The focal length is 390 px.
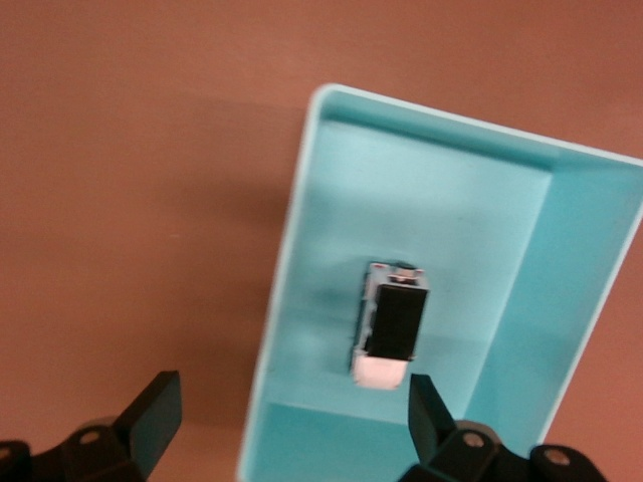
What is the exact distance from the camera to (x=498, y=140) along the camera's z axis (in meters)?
0.29

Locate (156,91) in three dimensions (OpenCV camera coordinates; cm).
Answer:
(-14.4, -12.9, 33.1)

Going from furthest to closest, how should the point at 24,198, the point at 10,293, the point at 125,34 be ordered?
the point at 10,293, the point at 24,198, the point at 125,34

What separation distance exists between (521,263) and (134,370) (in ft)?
1.33

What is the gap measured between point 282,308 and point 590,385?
1.144 feet

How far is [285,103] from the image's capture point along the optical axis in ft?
1.11

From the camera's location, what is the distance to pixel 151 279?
0.37 metres

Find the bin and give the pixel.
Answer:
(286, 282)

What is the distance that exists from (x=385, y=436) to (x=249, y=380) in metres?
0.15

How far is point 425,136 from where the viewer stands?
0.34 meters

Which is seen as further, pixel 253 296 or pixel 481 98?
pixel 253 296

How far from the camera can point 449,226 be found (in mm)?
368

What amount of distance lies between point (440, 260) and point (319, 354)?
0.505 ft

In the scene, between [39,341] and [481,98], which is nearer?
[481,98]

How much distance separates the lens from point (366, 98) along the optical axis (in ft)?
0.81

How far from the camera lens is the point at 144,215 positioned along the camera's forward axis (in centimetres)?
35.8

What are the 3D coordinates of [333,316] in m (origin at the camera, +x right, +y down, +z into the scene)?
(0.009, 0.074, 0.387)

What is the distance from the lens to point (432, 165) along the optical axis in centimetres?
35.2

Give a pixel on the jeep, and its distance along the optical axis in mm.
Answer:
(390, 324), 336 mm
